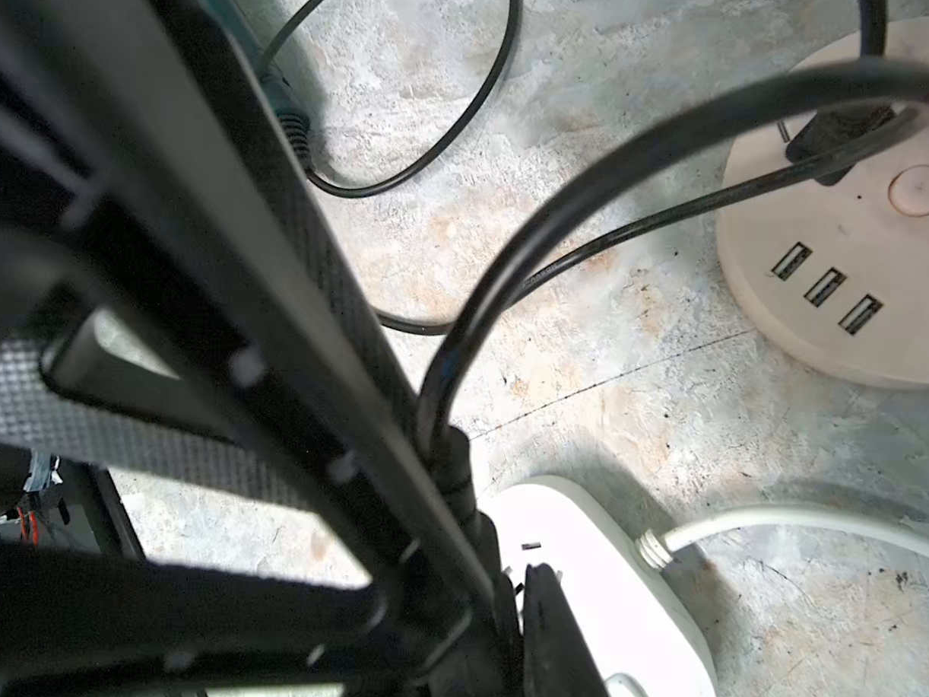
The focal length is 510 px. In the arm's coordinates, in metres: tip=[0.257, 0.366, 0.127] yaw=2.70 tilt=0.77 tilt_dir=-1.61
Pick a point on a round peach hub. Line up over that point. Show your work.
Round peach hub: pixel (867, 341)
Where the gripper would land: (467, 596)
Error right in the picture ≈ 0.095 m
Error up in the picture ≈ 0.054 m
Picture right, in the arm's axes = (cos(yaw), sin(yaw)) = (cos(2.70), sin(2.70)) = (-0.904, 0.427)
Picture up, in the arm's axes = (-sin(yaw), cos(yaw)) = (-0.427, -0.904)
Move = error right * picture right + error up * picture up = 0.095 * (-0.904, 0.427) + 0.054 * (-0.427, -0.904) = (-0.109, -0.008) m
Goal = tip + move = (0.257, 0.366) + (-0.109, -0.008) = (0.148, 0.358) m
Length of the move = sqrt((-0.109)^2 + (-0.008)^2) = 0.109 m
Lined up to begin with (within 0.02 m)? 0.109 >= 0.02, so no
